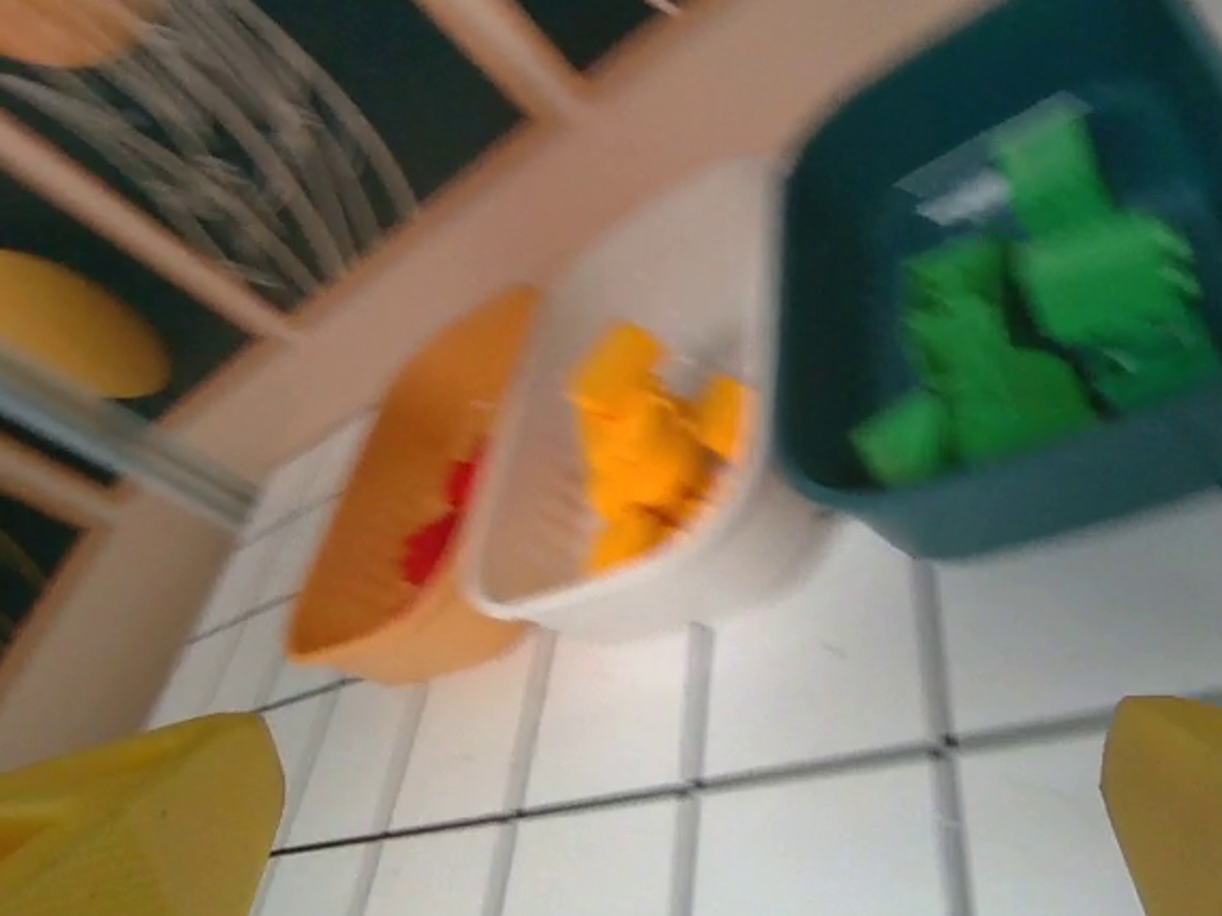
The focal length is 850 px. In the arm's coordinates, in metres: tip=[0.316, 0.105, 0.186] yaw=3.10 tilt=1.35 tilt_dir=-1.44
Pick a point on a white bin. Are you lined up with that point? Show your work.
White bin: pixel (711, 561)
Where the gripper would land, going straight down: below the picture
Error right in the picture ≈ -0.084 m
Error up in the picture ≈ 0.151 m
Picture right, in the arm's axes = (cos(yaw), sin(yaw)) = (cos(3.10), sin(3.10)) = (-0.999, 0.042)
Picture up, in the arm's axes = (-sin(yaw), cos(yaw)) = (-0.042, -0.999)
Move = error right × picture right + error up × picture up = -0.084 × (-0.999, 0.042) + 0.151 × (-0.042, -0.999) = (0.078, -0.154) m
Target = tip + move = (0.316, 0.105) + (0.078, -0.154) = (0.394, -0.049) m
Distance to move = √(0.078² + (-0.154)²) = 0.173 m
Lined up (within 0.02 m)? 0.173 ≥ 0.02, so no
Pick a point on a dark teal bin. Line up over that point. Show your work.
Dark teal bin: pixel (1054, 486)
Where the gripper would land, going straight down: below the picture
Error right in the picture ≈ 0.031 m
Error up in the picture ≈ 0.118 m
Picture right, in the arm's axes = (cos(yaw), sin(yaw)) = (cos(3.10), sin(3.10)) = (-0.999, 0.042)
Picture up, in the arm's axes = (-sin(yaw), cos(yaw)) = (-0.042, -0.999)
Move = error right × picture right + error up × picture up = 0.031 × (-0.999, 0.042) + 0.118 × (-0.042, -0.999) = (-0.036, -0.117) m
Target = tip + move = (0.316, 0.105) + (-0.036, -0.117) = (0.280, -0.012) m
Distance to move = √((-0.036)² + (-0.117)²) = 0.122 m
Lined up already (within 0.02 m)? 0.122 ≥ 0.02, so no
